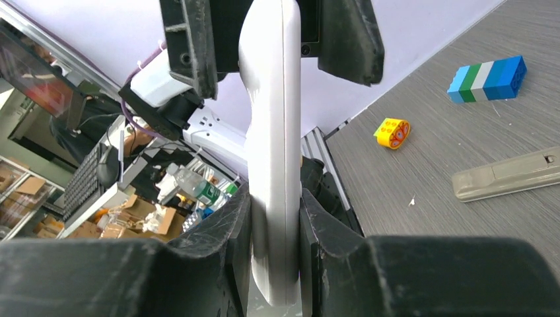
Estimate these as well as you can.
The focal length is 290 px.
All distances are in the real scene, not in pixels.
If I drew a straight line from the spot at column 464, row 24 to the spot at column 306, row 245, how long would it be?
0.795 m
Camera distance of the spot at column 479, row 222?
0.386 m
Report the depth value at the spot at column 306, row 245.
0.091 m
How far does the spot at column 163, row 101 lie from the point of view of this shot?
0.461 m
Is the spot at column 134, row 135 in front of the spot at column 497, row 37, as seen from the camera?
No
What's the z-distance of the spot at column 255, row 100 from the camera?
0.096 m
